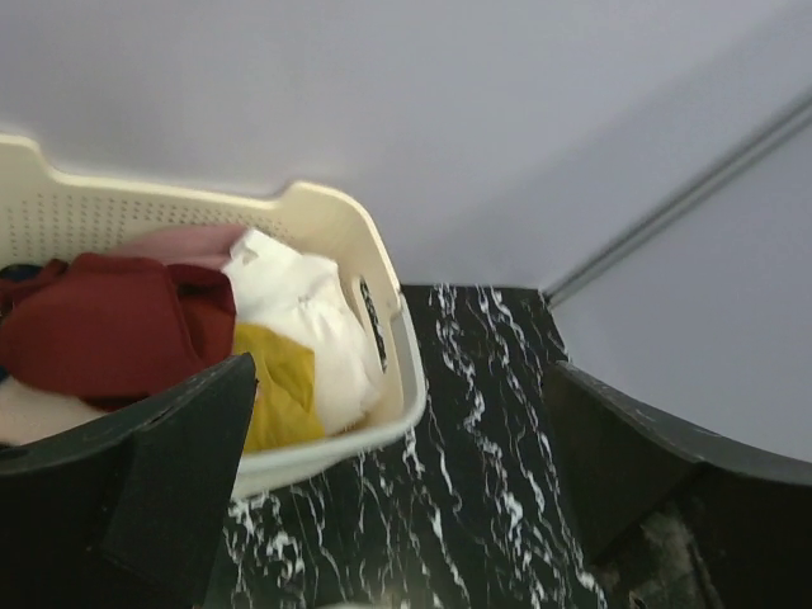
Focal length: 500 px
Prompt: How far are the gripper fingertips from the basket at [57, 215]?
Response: 42.9 cm.

